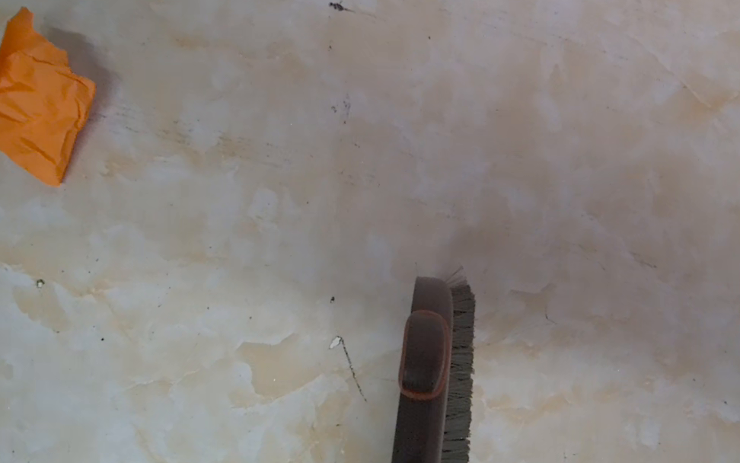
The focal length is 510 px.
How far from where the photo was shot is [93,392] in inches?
9.85

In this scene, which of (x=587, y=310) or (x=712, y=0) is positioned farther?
(x=712, y=0)

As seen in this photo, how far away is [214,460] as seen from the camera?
0.825 feet

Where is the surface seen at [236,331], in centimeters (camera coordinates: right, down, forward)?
(-6.7, 4.8, 26.4)

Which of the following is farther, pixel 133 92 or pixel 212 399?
pixel 133 92

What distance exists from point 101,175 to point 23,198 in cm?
3.6

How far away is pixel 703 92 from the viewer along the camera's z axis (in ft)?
1.094

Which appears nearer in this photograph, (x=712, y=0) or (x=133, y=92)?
(x=133, y=92)

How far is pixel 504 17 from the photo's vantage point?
32.1 centimetres

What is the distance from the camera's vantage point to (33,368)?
0.817ft

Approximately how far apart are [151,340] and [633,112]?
1.016ft

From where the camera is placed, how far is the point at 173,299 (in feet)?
0.863

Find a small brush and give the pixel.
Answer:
(430, 389)

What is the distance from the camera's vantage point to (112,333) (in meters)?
0.256

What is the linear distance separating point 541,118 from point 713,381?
0.184 metres

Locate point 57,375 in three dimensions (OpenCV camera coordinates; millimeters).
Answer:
(-146, 64, 250)

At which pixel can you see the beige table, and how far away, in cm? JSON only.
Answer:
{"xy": [643, 136], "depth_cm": 32.0}

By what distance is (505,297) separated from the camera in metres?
0.287

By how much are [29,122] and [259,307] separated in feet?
0.438
